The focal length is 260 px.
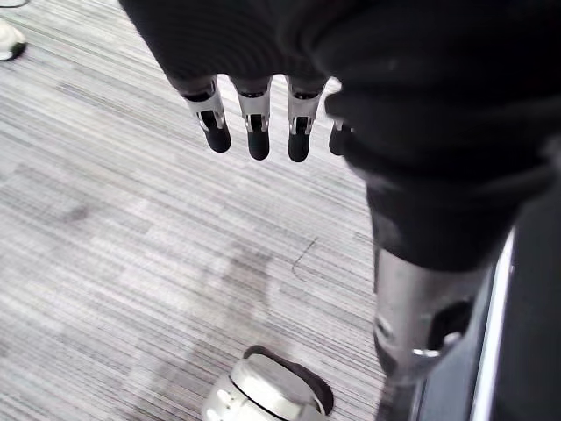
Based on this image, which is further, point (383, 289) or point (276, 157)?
point (276, 157)

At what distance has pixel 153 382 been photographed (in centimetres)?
48.6

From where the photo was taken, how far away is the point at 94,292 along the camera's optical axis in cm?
52.6

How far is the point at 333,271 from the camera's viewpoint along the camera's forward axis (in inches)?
22.89

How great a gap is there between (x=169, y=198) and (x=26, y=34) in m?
0.657

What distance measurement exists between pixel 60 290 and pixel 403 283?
2.177 feet

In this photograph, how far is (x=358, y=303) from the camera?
561mm

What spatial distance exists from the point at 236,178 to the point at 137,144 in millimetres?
251

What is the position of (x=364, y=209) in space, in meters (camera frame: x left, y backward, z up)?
(-0.183, -0.639, 0.020)

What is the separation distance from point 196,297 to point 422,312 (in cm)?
52.5

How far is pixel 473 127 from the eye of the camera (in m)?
0.055

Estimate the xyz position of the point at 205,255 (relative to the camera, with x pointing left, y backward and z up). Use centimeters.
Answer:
(17.8, -57.1, -8.2)

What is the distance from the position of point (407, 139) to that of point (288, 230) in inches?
21.57

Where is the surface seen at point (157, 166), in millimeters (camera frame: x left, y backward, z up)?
(308, -625, 121)

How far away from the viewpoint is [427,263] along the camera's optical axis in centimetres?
7.7

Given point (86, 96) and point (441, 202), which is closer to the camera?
point (441, 202)

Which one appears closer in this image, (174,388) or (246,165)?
(174,388)

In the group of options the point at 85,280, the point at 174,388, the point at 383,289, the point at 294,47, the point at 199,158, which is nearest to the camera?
the point at 294,47

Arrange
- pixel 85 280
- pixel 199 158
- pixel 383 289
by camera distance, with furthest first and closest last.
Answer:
pixel 199 158, pixel 85 280, pixel 383 289

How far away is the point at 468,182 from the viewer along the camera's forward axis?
61 millimetres

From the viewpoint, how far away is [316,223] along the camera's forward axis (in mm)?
617

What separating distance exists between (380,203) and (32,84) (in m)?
0.955

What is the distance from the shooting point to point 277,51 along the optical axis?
7.2 cm
